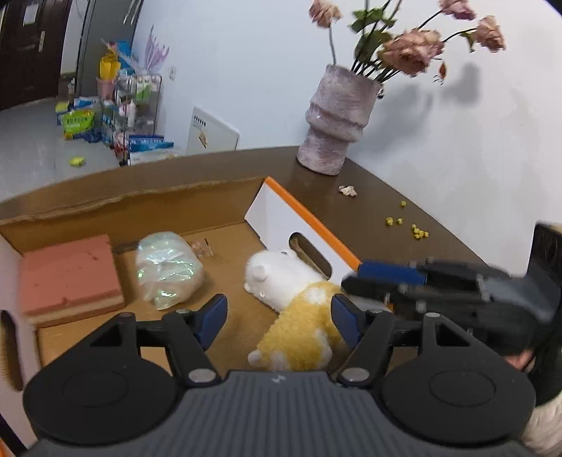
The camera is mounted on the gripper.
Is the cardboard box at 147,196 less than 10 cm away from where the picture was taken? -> No
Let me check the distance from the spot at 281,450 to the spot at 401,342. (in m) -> 0.069
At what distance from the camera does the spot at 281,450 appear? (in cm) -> 3.6
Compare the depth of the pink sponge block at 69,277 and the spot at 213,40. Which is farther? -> spot at 213,40
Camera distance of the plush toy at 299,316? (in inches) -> 7.6
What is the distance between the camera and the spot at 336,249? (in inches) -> 10.3
